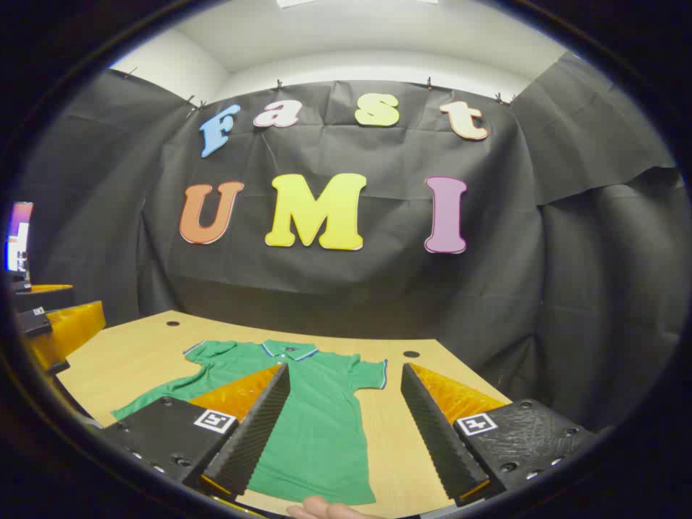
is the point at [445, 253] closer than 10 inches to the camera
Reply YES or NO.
NO
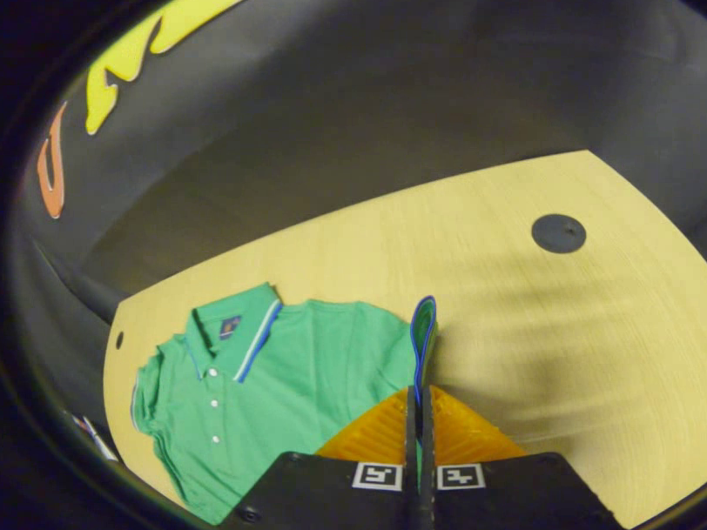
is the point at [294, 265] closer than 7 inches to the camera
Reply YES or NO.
NO
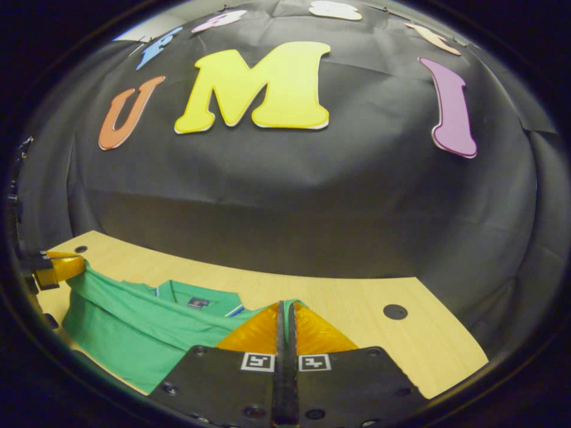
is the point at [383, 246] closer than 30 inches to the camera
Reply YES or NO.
YES
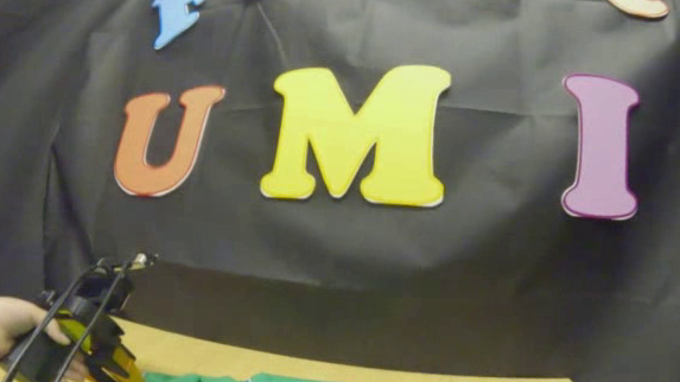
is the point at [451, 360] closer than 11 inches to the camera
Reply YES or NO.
NO
